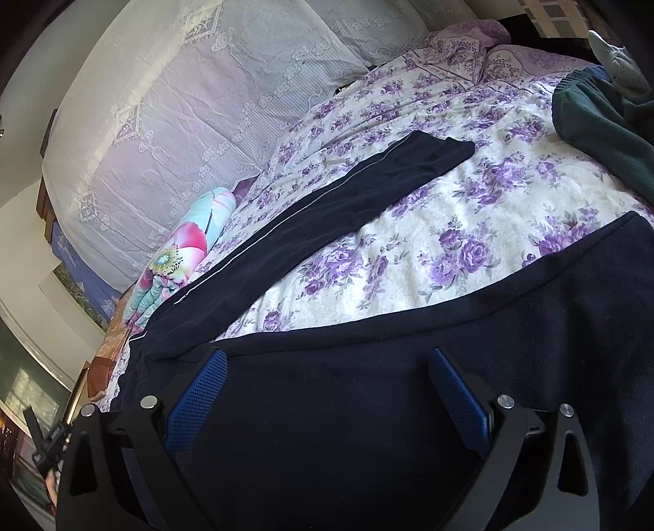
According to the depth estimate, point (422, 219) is 18 cm from the camera.
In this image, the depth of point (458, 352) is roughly 10 cm.
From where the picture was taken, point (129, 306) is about 59 cm away.
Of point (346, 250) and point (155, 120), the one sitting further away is point (155, 120).
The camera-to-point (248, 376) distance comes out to 17 cm.
